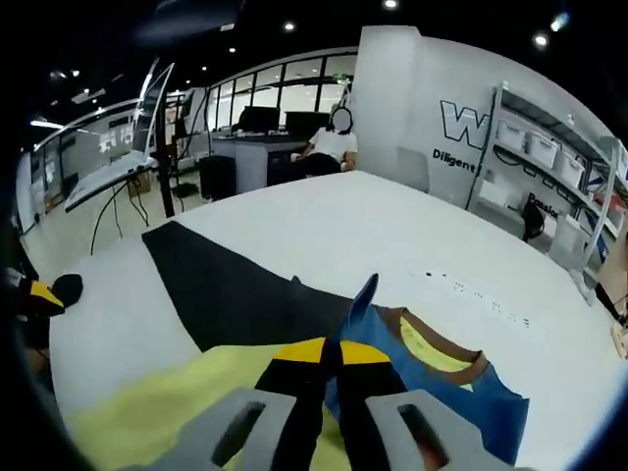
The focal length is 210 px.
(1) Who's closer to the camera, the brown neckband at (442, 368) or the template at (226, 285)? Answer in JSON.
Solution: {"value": "brown neckband"}
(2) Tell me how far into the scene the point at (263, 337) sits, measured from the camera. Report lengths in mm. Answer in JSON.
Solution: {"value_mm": 184}
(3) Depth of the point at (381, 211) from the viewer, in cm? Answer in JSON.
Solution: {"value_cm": 52}
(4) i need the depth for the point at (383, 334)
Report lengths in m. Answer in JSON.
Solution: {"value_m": 0.20}
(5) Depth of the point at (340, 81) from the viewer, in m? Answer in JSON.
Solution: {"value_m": 2.61}
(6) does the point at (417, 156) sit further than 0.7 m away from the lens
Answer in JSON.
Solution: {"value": true}
